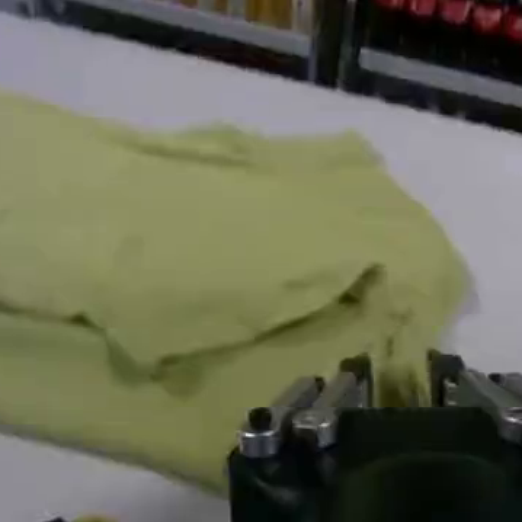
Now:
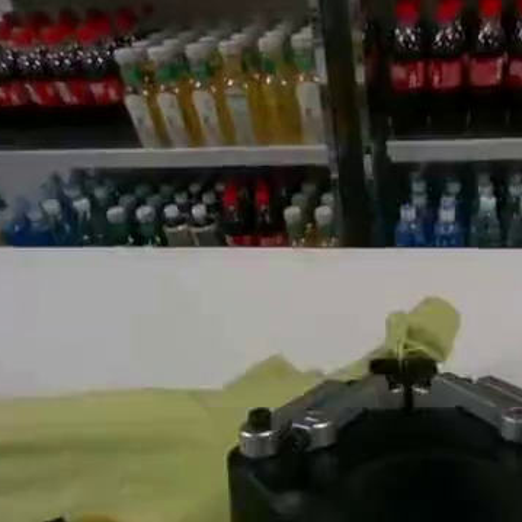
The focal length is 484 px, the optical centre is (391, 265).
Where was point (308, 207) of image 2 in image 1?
hidden
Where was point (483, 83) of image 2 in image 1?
[451, 20]
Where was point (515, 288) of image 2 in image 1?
[442, 135]
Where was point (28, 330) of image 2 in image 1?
[80, 74]
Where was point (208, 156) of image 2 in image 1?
[197, 18]
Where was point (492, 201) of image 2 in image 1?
hidden
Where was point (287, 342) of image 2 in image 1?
[283, 123]
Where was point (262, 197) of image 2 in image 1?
hidden
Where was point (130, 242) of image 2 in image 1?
hidden
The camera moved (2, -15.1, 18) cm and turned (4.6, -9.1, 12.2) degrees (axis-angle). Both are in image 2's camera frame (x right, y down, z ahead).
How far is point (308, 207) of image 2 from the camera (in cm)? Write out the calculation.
In image 1: hidden, so can't triangulate
Estimated depth: about 108.3 cm
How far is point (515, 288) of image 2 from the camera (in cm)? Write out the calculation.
In image 1: (442, 135)
Lens distortion: small
Without the rotation = (442, 135) rotated by (-4.6, 9.1, -12.2) degrees = (494, 157)
Shift in y = 157 - 288 = -131 px
Pixels from centre = 157 - 265 = -108 px
Depth = (focal length * move down - pixels from centre * move ahead) / shift = (484 * (-15.1) - (-108) * 18) / (-131) = (-7308.4 - (-1944)) / (-131) = -5364.4 / (-131) = 40.9 cm
